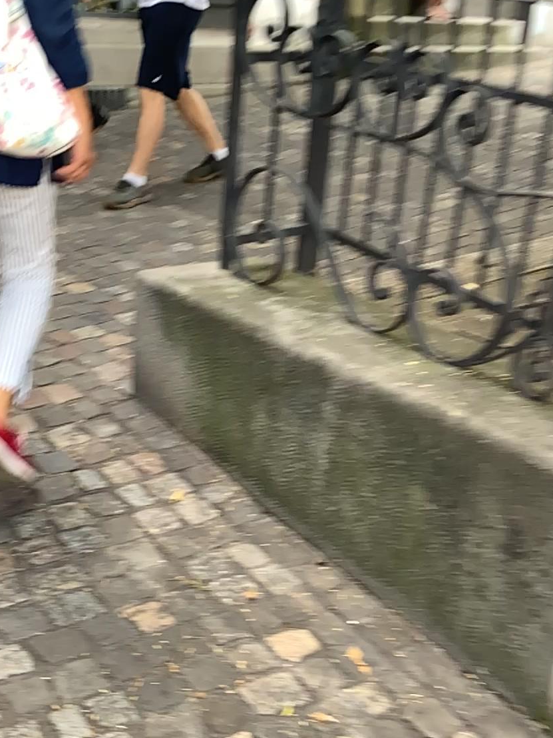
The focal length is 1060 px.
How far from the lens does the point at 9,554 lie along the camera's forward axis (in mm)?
2391

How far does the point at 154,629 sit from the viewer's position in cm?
222

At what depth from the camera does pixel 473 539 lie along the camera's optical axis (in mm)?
2149

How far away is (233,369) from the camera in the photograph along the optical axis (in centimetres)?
275

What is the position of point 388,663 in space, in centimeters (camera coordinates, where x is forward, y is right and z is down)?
(221, 24, 62)

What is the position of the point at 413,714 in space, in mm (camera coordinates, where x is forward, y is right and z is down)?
(2072, 271, 680)

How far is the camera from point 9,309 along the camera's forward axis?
8.57ft

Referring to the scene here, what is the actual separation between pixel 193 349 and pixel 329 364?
59 centimetres

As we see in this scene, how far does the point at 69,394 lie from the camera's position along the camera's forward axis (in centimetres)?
312

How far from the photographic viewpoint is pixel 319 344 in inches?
99.2

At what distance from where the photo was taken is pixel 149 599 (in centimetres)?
231

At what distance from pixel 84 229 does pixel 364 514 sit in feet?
8.20

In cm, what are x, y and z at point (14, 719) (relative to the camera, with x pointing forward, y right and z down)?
(192, -48, 64)

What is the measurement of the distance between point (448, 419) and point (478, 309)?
557 mm

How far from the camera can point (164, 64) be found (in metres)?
4.82
